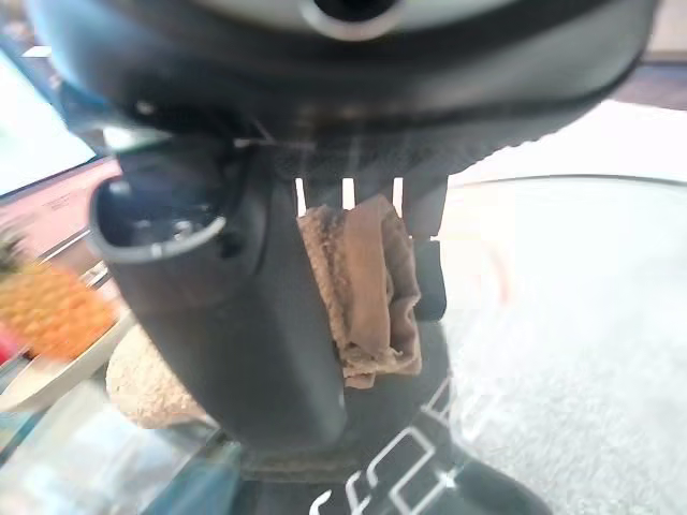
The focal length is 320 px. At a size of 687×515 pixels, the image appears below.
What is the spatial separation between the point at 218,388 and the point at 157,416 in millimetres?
87

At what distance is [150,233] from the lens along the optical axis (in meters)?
0.05

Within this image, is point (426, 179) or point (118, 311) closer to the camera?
point (426, 179)

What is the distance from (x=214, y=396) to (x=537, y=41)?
0.275ft

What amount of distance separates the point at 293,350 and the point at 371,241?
0.128 ft

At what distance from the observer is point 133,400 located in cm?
13.4

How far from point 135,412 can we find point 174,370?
95 mm

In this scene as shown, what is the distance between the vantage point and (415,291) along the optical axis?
9.7cm

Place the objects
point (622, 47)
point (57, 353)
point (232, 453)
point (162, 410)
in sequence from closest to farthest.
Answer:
point (622, 47) → point (162, 410) → point (232, 453) → point (57, 353)

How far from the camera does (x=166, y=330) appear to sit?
0.186ft

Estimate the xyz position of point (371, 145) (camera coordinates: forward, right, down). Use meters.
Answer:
(0.059, 0.005, -0.023)

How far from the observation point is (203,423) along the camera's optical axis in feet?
0.52

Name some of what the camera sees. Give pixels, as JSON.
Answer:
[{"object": "cloth", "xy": [371, 291]}]

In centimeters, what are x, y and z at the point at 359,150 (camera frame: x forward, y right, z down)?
(6.0, 0.3, -2.2)

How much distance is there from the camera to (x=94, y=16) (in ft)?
0.13

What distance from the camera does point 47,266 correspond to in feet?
1.13

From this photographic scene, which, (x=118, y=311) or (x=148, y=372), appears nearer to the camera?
(x=148, y=372)

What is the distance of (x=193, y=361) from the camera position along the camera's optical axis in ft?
0.20
